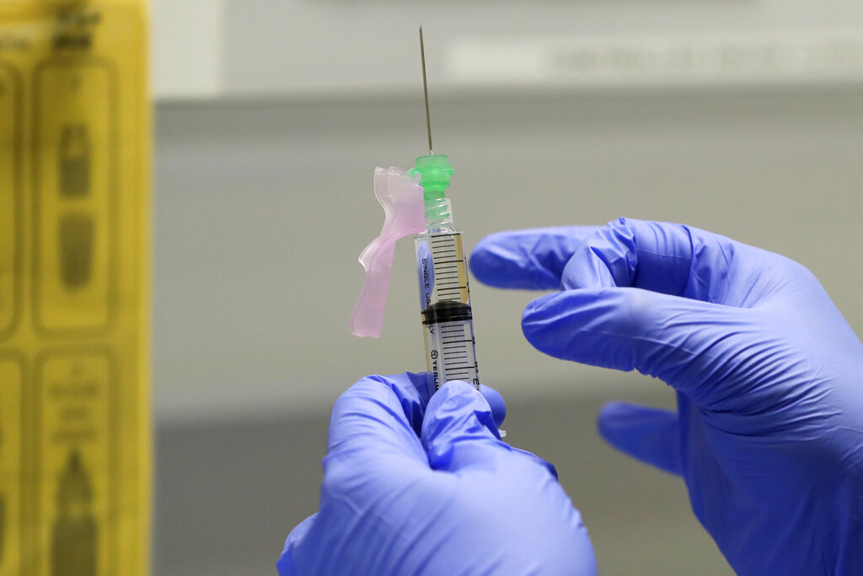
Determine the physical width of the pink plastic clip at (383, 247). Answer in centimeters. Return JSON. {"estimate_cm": 1.1}
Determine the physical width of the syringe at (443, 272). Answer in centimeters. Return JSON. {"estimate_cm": 1.0}
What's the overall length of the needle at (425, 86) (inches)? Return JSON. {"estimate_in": 1.0}
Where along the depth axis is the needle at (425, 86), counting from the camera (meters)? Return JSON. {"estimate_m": 0.137}
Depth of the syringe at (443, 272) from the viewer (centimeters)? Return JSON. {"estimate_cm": 14.8}
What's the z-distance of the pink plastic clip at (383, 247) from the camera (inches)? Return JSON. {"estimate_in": 5.7}
